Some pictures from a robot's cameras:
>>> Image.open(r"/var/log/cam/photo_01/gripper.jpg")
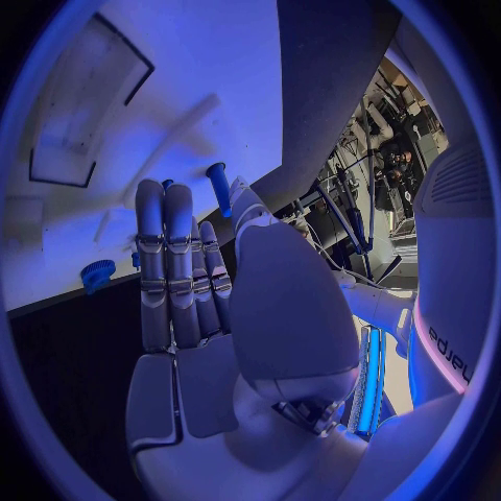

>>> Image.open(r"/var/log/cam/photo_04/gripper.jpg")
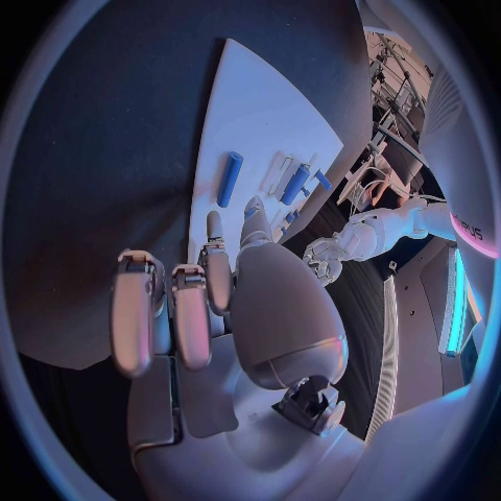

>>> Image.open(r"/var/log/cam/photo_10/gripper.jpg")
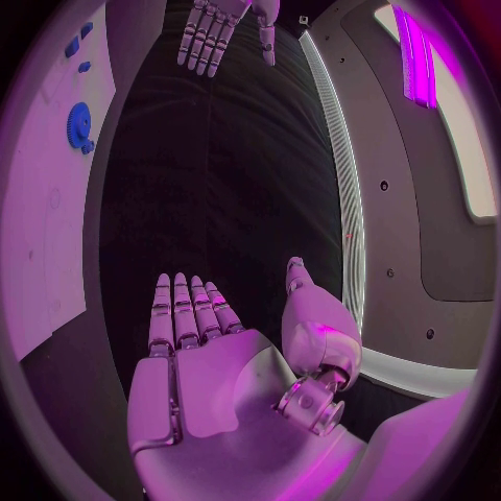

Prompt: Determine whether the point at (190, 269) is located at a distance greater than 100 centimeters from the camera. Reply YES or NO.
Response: NO.

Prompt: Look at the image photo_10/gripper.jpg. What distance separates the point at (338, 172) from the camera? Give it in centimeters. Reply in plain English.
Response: The image puts the point at (338, 172) at a depth of 127.1 centimeters.

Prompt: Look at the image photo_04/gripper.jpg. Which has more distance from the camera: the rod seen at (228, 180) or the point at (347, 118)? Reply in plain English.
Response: Of the point at (347, 118) and the rod seen at (228, 180), the more distant from the viewpoint is the point at (347, 118).

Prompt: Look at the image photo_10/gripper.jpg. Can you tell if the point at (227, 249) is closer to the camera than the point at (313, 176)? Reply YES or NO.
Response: YES.

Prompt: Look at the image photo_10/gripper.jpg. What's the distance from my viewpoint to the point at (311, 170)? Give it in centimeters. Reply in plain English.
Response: The camera's distance to the point at (311, 170) comes out to 104.2 centimeters.

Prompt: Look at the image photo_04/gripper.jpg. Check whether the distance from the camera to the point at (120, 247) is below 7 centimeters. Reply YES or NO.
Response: NO.

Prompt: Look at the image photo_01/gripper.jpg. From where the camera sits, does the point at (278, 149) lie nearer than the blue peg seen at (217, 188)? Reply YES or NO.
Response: NO.

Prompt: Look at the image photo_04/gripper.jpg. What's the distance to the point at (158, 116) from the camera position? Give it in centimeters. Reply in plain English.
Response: The point at (158, 116) appears at a camera distance of 6.4 centimeters.

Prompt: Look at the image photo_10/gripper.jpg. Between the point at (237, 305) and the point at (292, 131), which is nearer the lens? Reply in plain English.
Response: Between the point at (237, 305) and the point at (292, 131), the nearer to the camera turns out to be the point at (237, 305).

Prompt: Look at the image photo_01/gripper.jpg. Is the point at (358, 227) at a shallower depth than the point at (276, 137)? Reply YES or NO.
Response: NO.

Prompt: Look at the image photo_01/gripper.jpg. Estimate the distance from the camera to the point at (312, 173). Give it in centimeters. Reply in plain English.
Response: The point at (312, 173) sits 36.2 centimeters from the camera.

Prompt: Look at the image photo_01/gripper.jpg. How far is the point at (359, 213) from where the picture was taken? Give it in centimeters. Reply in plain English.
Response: The point at (359, 213) has a depth from the camera of 49.8 centimeters.

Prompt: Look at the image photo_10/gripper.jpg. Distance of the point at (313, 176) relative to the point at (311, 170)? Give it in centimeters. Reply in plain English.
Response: Measured in 3D, the distance from the point at (311, 170) to the point at (313, 176) is 4.0 centimeters.

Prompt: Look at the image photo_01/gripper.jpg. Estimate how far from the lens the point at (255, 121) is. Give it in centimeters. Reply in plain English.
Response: The range from the camera to the point at (255, 121) is 11.0 centimeters.

